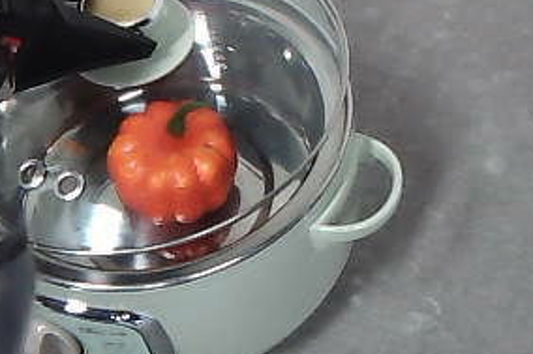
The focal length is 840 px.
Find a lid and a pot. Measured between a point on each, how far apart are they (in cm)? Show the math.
Lid: pixel (252, 42), depth ≈ 56.1 cm
Pot: pixel (149, 302), depth ≈ 43.3 cm
Difference across the image ≈ 14.7 cm
Depth difference = 56.1 − 43.3 = 12.8 cm
Total distance = √(difference across the image² + depth difference²) = √(14.7² + 12.8²) = 19.5 cm
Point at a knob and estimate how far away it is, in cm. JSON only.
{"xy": [51, 345], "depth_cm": 45.1}
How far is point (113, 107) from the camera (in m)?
0.581
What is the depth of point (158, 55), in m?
0.461
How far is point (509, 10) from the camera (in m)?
0.748
